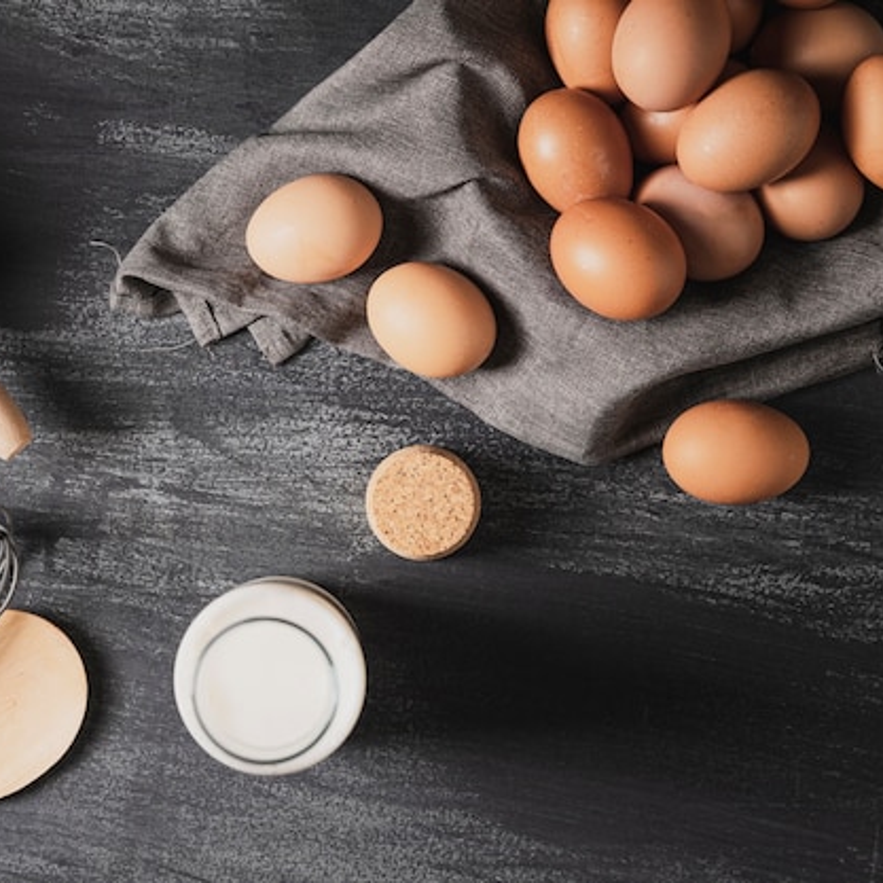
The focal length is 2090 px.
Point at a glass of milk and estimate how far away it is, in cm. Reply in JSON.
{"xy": [272, 676], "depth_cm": 80.2}
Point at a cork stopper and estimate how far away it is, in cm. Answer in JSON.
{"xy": [422, 502], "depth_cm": 82.9}
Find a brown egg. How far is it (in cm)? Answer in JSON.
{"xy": [735, 452], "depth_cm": 78.5}
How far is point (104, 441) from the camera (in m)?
0.865
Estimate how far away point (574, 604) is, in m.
0.846
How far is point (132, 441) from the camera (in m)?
0.863
